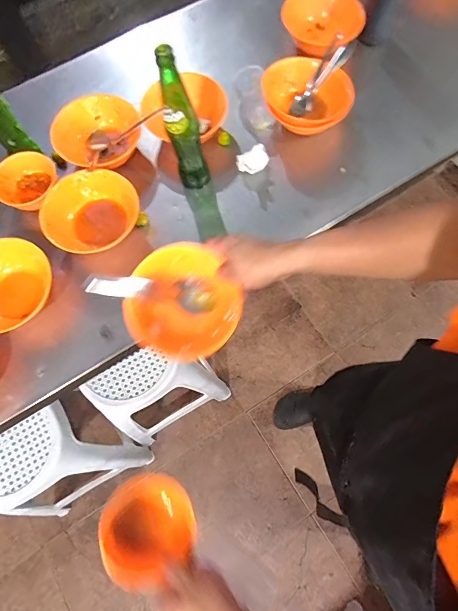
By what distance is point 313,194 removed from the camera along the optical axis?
26.80 inches

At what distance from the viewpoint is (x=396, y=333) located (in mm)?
1378

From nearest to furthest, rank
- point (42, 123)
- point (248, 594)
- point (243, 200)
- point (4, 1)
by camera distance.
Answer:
point (243, 200) < point (42, 123) < point (248, 594) < point (4, 1)

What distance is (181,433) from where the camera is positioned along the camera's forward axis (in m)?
1.333

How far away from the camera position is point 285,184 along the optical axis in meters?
0.684

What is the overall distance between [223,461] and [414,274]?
109.6 centimetres

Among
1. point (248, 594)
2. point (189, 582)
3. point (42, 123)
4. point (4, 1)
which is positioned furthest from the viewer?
point (4, 1)

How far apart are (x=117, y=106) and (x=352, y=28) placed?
50.4 cm

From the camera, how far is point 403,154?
0.682 m

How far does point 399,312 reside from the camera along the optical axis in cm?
137.7

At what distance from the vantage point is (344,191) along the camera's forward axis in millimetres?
680

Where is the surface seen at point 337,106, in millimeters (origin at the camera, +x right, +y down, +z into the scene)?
(200, -362, 679)

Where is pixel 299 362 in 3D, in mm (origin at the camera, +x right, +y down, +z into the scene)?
(274, 220, 1397)

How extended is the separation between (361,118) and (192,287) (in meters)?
0.477

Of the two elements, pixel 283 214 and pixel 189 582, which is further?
pixel 283 214

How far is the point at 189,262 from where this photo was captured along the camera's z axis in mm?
546

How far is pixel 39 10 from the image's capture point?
2013mm

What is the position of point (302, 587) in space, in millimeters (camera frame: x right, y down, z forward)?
(244, 929, 1156)

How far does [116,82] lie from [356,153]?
53.6 cm

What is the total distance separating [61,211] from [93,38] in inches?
84.06

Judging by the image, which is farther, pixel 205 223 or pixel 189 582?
pixel 205 223

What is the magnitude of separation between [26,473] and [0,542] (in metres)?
0.615

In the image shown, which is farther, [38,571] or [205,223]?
[38,571]
